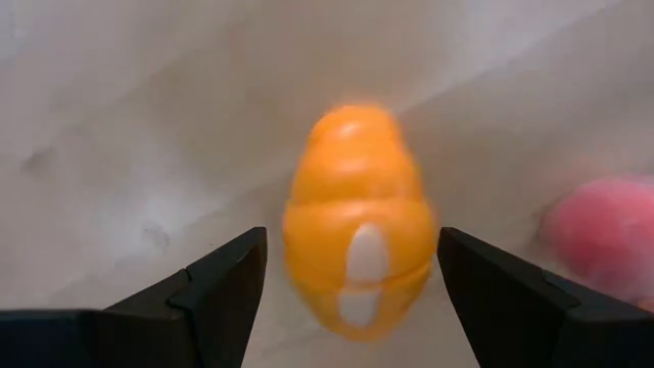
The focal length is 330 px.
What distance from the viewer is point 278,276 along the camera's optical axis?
124mm

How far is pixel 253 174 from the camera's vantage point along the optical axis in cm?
10.7

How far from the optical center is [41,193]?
112 mm

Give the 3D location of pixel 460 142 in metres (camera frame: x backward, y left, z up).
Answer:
(-0.101, -0.040, 0.014)

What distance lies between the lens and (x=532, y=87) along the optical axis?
0.09 m

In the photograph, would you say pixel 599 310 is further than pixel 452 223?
No

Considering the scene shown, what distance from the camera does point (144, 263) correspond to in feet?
0.41

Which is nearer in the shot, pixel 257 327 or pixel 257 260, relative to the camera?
pixel 257 260

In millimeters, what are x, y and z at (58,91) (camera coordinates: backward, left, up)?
(-97, 80, 28)

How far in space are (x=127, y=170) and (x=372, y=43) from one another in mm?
87

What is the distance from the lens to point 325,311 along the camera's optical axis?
9.1 cm

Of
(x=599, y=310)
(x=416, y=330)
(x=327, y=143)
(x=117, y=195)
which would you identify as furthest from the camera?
(x=416, y=330)

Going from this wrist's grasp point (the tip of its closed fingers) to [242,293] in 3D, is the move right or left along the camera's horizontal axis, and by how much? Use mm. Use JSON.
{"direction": "left", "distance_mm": 32}

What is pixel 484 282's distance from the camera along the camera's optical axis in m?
0.08

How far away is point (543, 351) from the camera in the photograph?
0.06 meters

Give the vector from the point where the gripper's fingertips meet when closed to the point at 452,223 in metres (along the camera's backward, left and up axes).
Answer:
(-0.003, -0.032, 0.007)

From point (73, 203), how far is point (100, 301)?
0.04 metres

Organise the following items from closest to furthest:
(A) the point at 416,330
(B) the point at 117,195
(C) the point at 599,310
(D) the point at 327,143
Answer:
(C) the point at 599,310
(D) the point at 327,143
(B) the point at 117,195
(A) the point at 416,330

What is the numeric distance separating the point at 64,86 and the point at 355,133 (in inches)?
3.41

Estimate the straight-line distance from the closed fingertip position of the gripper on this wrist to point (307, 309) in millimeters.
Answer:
41

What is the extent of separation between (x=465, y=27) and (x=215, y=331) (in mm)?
96

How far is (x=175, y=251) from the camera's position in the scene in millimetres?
121

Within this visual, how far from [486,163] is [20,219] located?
161 mm

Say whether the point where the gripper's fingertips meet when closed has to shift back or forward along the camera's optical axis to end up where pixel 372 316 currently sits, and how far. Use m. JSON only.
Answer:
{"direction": "back", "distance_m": 0.021}

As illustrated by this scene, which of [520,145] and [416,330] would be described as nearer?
[520,145]

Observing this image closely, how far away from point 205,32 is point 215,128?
0.088 feet

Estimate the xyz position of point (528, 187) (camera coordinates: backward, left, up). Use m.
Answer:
(-0.106, -0.065, 0.000)
